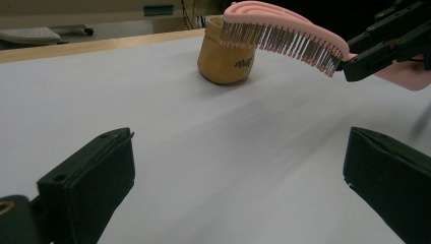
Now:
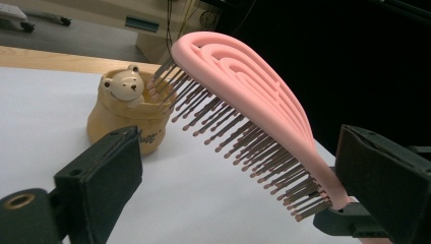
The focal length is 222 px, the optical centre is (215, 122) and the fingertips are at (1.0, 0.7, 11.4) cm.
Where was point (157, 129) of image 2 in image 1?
[251, 54]
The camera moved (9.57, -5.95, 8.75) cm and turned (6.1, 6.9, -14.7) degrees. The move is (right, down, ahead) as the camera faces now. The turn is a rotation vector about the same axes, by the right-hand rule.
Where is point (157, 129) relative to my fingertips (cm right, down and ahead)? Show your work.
In image 1: (251, 54)
Lens distortion: small
With the camera's turn undone = (251, 54) rotated by (-6.1, -6.9, 14.7) degrees = (236, 87)
Parallax in x = 236 − 157 = 79 px
Pixels from centre = 236 − 215 = 21 px
Depth = (focal length × move right − pixels from centre × move ahead) / parallax = (222 × 9.57 − 21 × 8.75) / 79 = (2124.54 − 183.75) / 79 = 1940.79 / 79 = 24.6 cm
Right of the camera ≈ -6.6 cm
Down from the camera ≈ 0.8 cm
From the fingertips = (right, down, depth) − fingertips = (-6.6, 0.8, 24.6) − (1.0, 0.7, 11.4) = (-7.6, 0.1, 13.2) cm
Is that point where the fingertips would close? no
